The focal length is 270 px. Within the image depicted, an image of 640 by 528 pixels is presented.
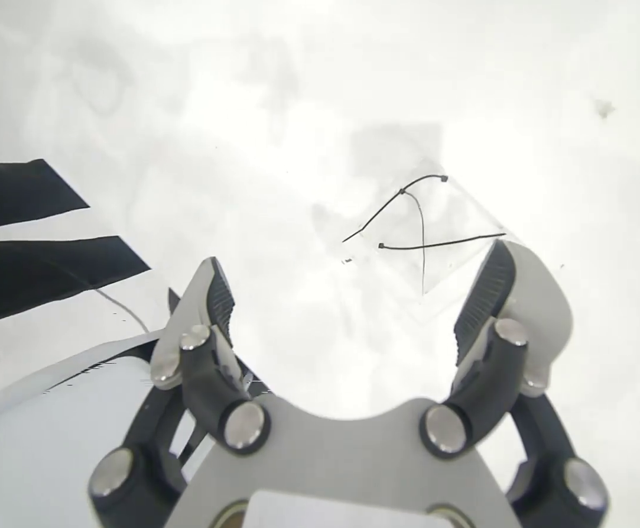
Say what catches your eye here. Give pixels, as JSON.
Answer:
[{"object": "faint clear square sheet", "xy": [467, 207]}]

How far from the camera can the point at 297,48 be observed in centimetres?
19.7

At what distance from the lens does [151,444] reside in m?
0.08

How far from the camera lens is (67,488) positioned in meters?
0.29

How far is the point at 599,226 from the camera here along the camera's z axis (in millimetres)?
163

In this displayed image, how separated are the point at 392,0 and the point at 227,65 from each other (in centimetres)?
14.4

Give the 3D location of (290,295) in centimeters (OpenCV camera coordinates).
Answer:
(-2.9, 3.2, 28.6)

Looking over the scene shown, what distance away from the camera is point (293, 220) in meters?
0.25

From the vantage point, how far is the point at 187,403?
77 mm

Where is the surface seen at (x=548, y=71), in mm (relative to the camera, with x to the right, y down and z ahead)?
(148, -124, 144)

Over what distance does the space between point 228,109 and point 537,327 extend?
10.76 inches

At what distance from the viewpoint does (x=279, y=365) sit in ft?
1.08

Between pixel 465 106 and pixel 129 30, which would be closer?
pixel 465 106

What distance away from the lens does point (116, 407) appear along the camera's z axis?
1.174 feet

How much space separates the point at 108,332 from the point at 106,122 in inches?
65.77

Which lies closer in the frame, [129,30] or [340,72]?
[340,72]

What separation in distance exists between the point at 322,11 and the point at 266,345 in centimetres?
32.2

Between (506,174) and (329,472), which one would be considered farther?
(506,174)
